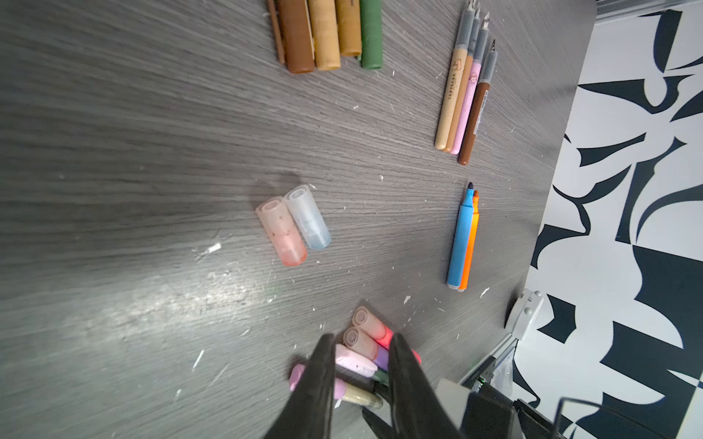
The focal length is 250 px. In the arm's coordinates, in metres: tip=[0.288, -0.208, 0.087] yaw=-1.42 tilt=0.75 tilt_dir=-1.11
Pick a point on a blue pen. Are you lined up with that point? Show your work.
Blue pen: pixel (462, 232)
Going straight down, the gripper lands at: (273, 274)
Gap right in the picture ~ 0.221 m
Gap up in the picture ~ -0.024 m (measured parallel to the ground, though from here the point appears above the landing spot)
Picture right, in the arm's axes = (cos(yaw), sin(yaw)) = (cos(-1.42), sin(-1.42)) = (0.150, -0.989)
Picture up, in the arm's axes = (-sin(yaw), cos(yaw)) = (0.989, 0.150)
Move = gap right * picture right + gap up * picture up = 0.221 * (0.150, -0.989) + (-0.024) * (0.989, 0.150) = (0.009, -0.222) m
Goal = tip + move = (0.288, -0.208) + (0.009, -0.222) = (0.297, -0.430) m
Length of the move = sqrt(0.009**2 + (-0.222)**2) = 0.222 m
Lined up (within 0.02 m)? 0.222 >= 0.02, so no
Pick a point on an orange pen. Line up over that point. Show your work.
Orange pen: pixel (474, 200)
Going straight down, the gripper lands at: (273, 274)
Gap right in the picture ~ 0.240 m
Gap up in the picture ~ 0.009 m
Picture right, in the arm's axes = (cos(yaw), sin(yaw)) = (cos(-1.42), sin(-1.42)) = (0.150, -0.989)
Picture up, in the arm's axes = (-sin(yaw), cos(yaw)) = (0.989, 0.150)
Move = gap right * picture right + gap up * picture up = 0.240 * (0.150, -0.989) + 0.009 * (0.989, 0.150) = (0.045, -0.236) m
Goal = tip + move = (0.288, -0.208) + (0.045, -0.236) = (0.333, -0.444) m
Length of the move = sqrt(0.045**2 + (-0.236)**2) = 0.240 m
Lined up already (within 0.02 m)? 0.240 >= 0.02, so no
